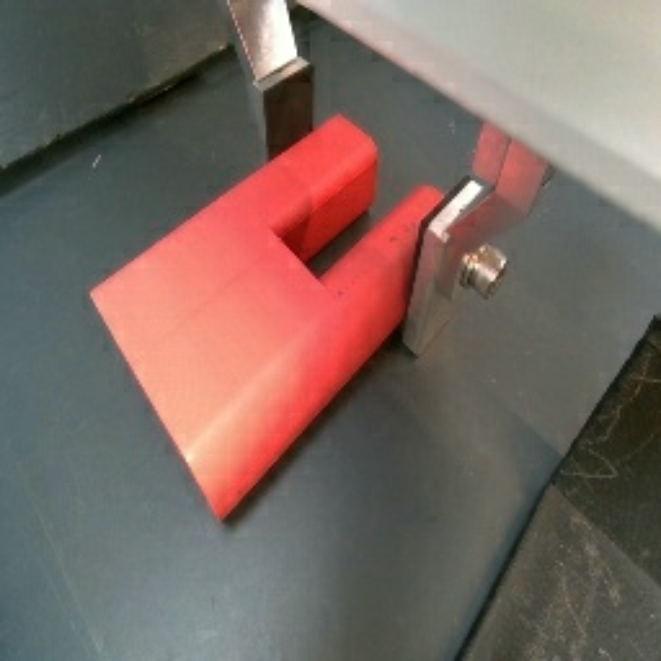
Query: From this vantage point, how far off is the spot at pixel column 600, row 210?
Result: approximately 166 mm
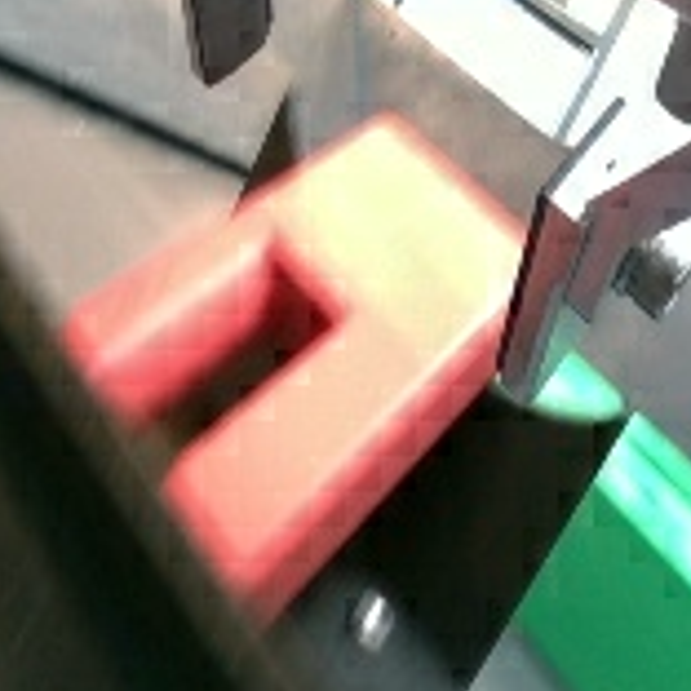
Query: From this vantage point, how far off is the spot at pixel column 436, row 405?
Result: approximately 146 mm
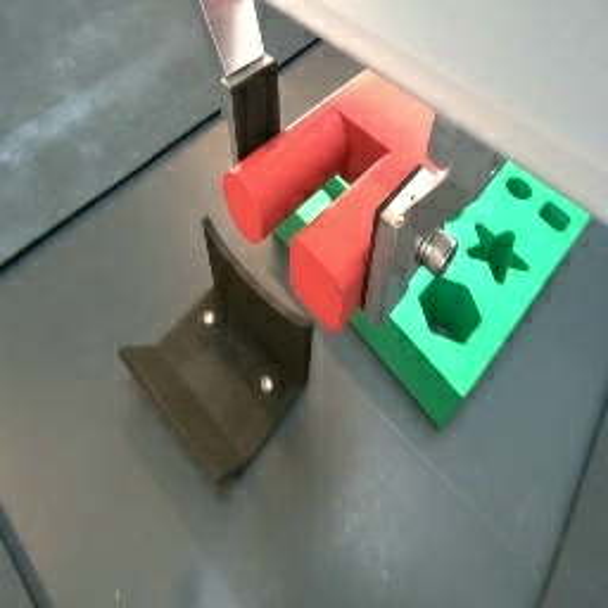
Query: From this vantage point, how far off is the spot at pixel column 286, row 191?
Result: approximately 143 mm
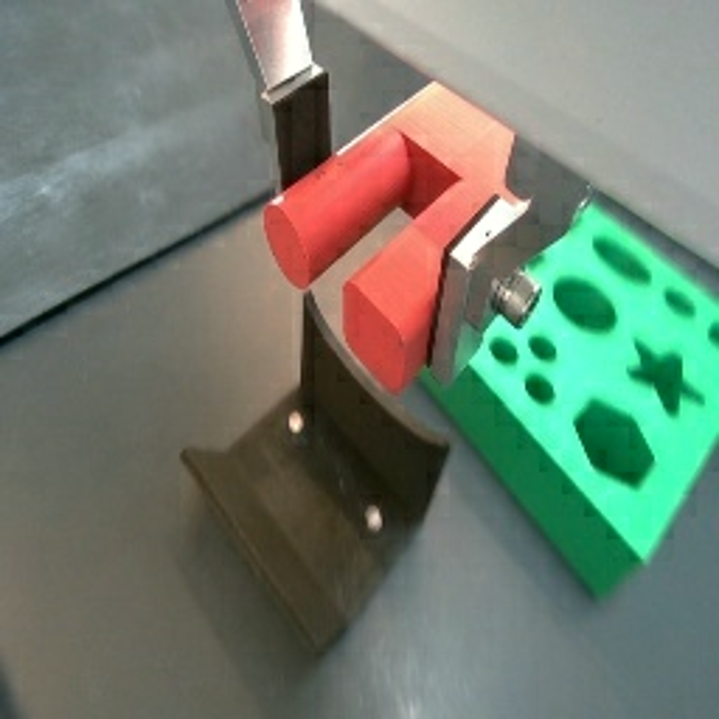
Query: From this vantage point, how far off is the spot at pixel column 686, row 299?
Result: approximately 374 mm
